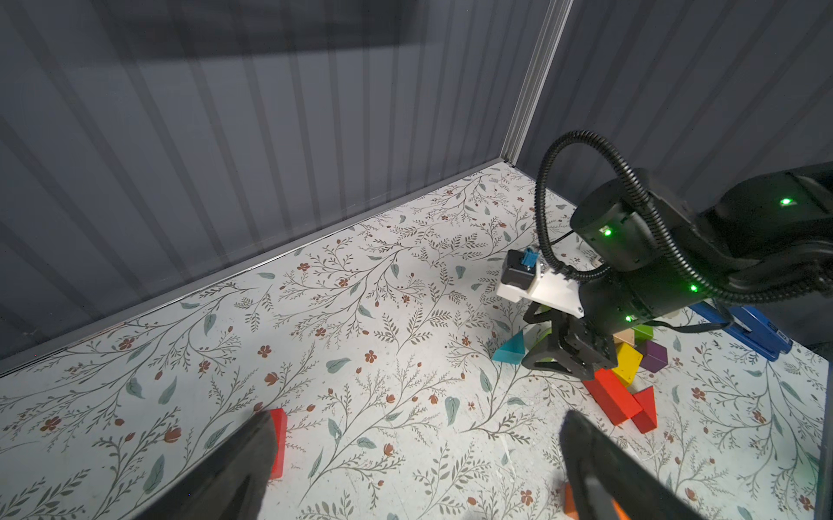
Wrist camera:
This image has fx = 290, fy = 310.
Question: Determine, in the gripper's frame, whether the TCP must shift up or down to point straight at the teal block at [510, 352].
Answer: down

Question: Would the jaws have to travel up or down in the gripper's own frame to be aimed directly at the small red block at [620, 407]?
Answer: down

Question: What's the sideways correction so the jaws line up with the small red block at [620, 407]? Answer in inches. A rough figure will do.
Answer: right 10 in

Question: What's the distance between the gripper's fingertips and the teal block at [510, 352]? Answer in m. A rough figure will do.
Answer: 0.34 m

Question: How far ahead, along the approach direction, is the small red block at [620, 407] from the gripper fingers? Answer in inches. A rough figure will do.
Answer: 7 in

